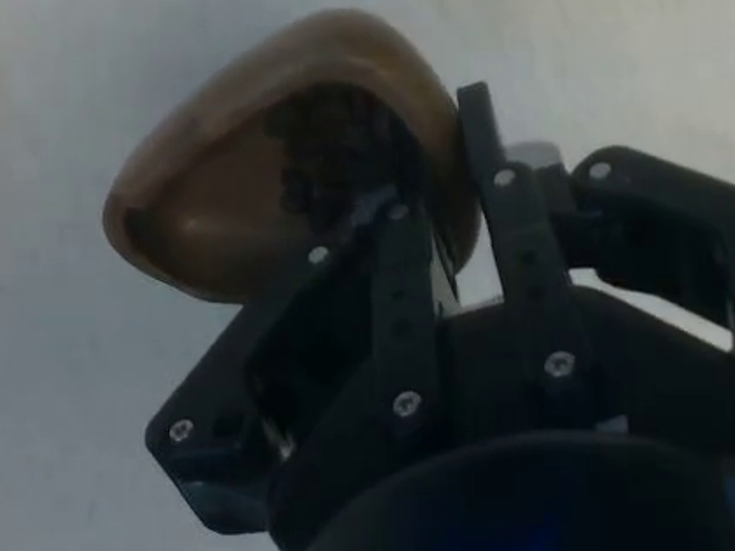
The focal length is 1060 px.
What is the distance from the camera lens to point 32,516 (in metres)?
0.535

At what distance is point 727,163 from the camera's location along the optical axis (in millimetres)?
438

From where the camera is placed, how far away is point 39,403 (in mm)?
487

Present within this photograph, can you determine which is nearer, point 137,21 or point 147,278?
point 137,21

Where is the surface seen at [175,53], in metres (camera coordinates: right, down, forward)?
(-0.070, -0.081, 0.386)

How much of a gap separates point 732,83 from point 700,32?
27 millimetres

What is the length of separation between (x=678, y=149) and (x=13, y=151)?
26.0 cm

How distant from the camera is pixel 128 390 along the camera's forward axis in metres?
0.487

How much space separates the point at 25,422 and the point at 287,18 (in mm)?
236

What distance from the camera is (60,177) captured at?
414 millimetres

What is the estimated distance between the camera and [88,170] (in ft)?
1.355

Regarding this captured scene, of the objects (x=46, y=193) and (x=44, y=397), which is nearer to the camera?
(x=46, y=193)

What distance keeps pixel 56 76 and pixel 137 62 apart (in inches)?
1.18

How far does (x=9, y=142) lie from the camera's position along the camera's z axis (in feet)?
1.321

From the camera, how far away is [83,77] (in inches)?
15.31

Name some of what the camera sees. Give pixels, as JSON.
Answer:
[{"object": "cup", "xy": [287, 163]}]

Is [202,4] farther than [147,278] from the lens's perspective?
No

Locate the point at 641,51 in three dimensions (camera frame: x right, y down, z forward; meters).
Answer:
(0.101, -0.083, 0.403)
